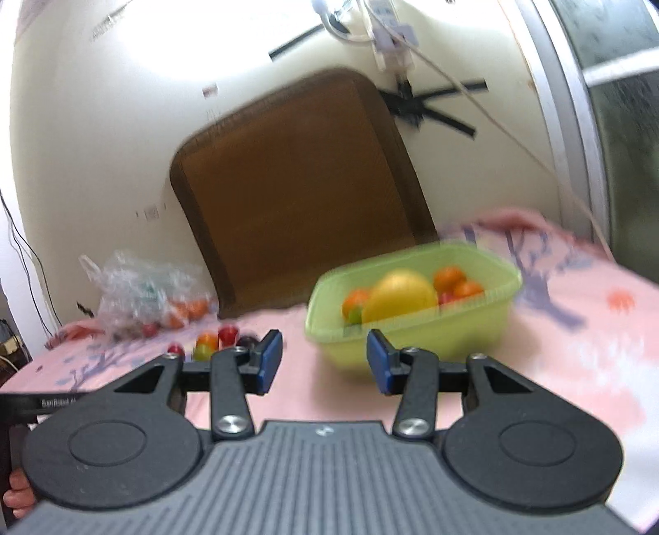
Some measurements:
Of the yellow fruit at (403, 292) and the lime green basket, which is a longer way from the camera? The farther one is the yellow fruit.
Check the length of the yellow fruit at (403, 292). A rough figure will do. I'd put the yellow fruit at (403, 292) at 54 mm.
